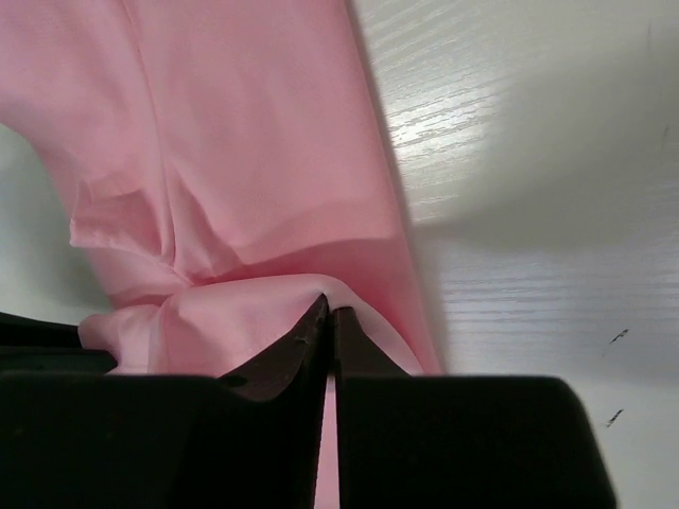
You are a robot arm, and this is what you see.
Query: Please determine how far apart the spot at x=311, y=250 and the pink t-shirt at pixel x=244, y=159 are. Measure in centimeters. Just the number.
Result: 4.8
Query: Between the spot at x=273, y=370 and the spot at x=283, y=139, what's closest to the camera?
Result: spot at x=273, y=370
Query: Along the viewing direction, how far away is the pink t-shirt at pixel x=244, y=159? Measure in centimeters. Just the number.
Result: 17.8
Query: camera to the spot at x=311, y=250 distance pls
Measure in centimeters. Just the number.
Result: 18.0
